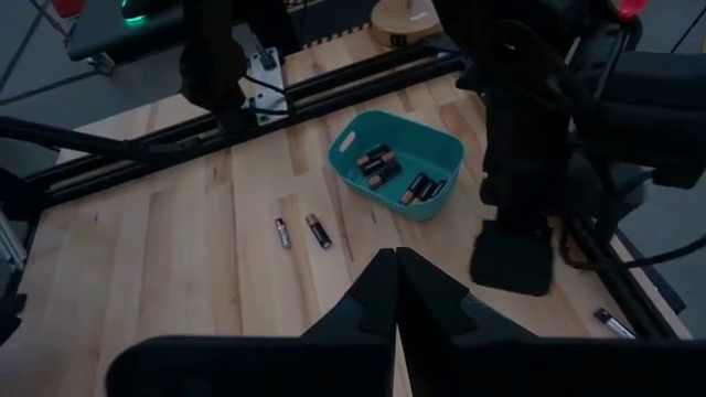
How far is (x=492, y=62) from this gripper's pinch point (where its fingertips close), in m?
0.143

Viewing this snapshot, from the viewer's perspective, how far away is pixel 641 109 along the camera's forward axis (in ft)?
0.636

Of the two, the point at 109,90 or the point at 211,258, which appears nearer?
the point at 211,258

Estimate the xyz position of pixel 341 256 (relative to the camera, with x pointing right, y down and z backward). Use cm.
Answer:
(-1.8, 6.8, -43.7)

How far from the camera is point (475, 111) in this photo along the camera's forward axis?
51.2cm

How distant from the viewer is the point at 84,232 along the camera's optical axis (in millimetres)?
543

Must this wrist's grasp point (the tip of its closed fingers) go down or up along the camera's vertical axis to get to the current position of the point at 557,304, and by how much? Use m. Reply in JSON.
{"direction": "down", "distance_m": 0.087}

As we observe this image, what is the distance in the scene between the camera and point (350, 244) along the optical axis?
442mm

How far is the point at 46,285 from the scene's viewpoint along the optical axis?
504 millimetres

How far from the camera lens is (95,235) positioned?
1.757 feet

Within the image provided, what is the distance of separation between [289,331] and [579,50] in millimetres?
367

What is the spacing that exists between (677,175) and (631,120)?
0.043m

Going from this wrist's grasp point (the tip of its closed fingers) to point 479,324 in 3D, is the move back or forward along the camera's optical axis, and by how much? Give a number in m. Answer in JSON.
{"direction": "back", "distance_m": 0.048}

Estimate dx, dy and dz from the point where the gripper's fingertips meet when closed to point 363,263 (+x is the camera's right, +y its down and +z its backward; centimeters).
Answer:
(-0.2, 5.6, -31.8)

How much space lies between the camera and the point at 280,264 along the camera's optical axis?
44.8cm

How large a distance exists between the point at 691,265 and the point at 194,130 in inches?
57.09

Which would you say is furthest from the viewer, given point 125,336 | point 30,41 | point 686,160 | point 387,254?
point 30,41

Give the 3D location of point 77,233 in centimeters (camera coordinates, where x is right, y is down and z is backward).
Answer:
(-42.8, 5.0, -54.6)

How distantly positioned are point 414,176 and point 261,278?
232 mm

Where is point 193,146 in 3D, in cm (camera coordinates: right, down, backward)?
(-25.7, -8.6, -56.7)

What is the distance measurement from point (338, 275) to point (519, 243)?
0.697 ft

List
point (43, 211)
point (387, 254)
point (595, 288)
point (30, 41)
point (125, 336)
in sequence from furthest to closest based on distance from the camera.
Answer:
point (30, 41) → point (43, 211) → point (125, 336) → point (595, 288) → point (387, 254)

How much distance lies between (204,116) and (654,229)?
1.400m

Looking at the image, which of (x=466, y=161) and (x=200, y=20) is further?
(x=466, y=161)

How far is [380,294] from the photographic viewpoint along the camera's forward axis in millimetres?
73

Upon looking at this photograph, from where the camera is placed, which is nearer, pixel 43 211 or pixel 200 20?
pixel 200 20

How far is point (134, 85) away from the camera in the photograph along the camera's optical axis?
222.4 cm
